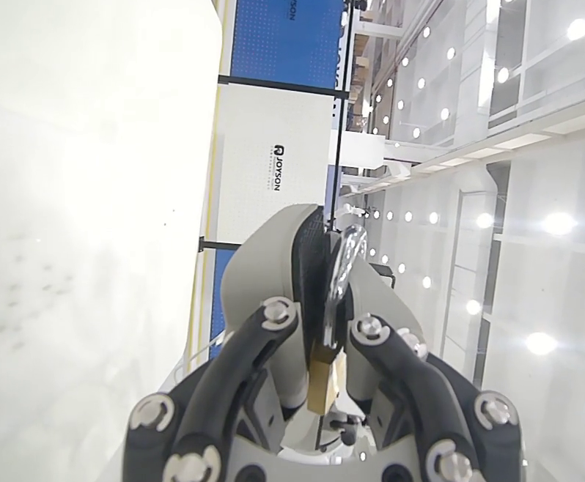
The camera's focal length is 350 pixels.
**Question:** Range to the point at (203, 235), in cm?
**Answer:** 316.4 centimeters.

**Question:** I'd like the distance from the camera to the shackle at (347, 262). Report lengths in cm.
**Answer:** 11.5 centimeters.

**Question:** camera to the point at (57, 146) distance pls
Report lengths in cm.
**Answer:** 24.5 centimeters.

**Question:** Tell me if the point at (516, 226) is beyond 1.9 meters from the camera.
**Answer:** Yes.

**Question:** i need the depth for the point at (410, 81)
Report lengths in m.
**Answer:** 6.158 meters.

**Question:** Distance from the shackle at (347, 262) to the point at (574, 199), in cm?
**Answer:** 512.4 centimeters.

